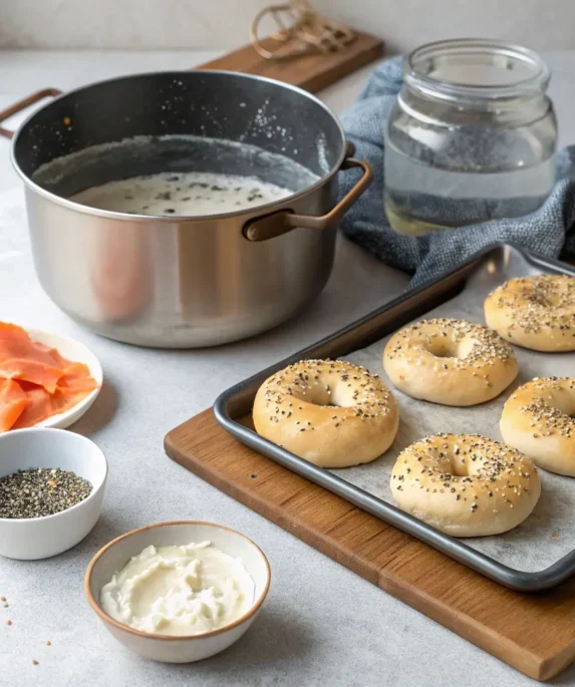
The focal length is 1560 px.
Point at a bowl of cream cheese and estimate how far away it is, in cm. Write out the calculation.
Pixel: (178, 590)
Edge pixels: (87, 596), (268, 582)
Size in the image = √((268 - 87)² + (596 - 582)²) = 182 px
Actual size ≈ 11.5 cm
Depth = focal length × actual size / size in the image = 1560 × 11.5 / 182 = 98.6 cm
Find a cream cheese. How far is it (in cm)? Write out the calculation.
Pixel: (179, 590)
Edge pixels: (100, 596), (253, 584)
Size in the image = √((253 - 100)² + (596 - 584)²) = 153 px
Actual size ≈ 9.7 cm
Depth = focal length × actual size / size in the image = 1560 × 9.7 / 153 = 98.9 cm
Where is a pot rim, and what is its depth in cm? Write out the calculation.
Pixel: (182, 217)
Edge pixels: (13, 165), (344, 144)
Size in the image = √((344 - 13)² + (165 - 144)²) = 332 px
Actual size ≈ 25.2 cm
Depth = focal length × actual size / size in the image = 1560 × 25.2 / 332 = 118.4 cm
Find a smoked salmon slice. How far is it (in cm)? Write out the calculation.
Pixel: (56, 399)
Edge pixels: (12, 425), (89, 375)
Size in the image = √((89 - 12)² + (425 - 375)²) = 92 px
Actual size ≈ 7.1 cm
Depth = focal length × actual size / size in the image = 1560 × 7.1 / 92 = 120.4 cm
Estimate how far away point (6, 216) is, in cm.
150.0
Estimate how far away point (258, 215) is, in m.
1.182
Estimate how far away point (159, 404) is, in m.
1.224
